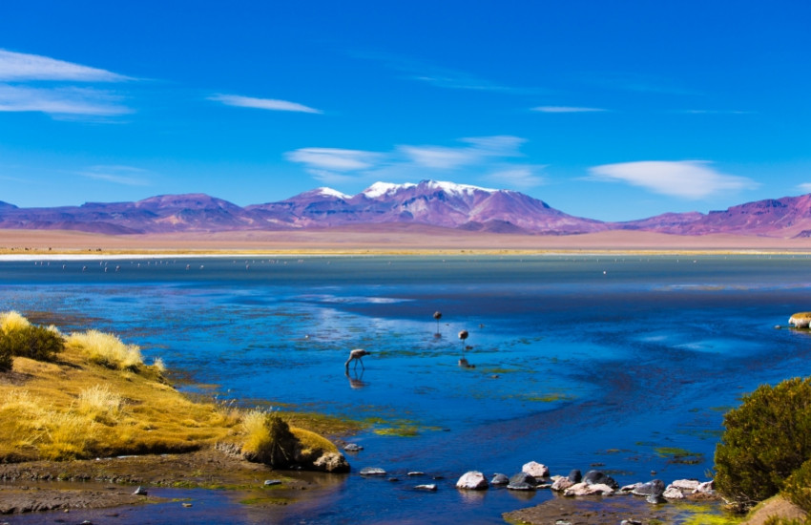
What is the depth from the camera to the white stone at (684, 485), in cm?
1053.9
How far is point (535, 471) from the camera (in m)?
11.211
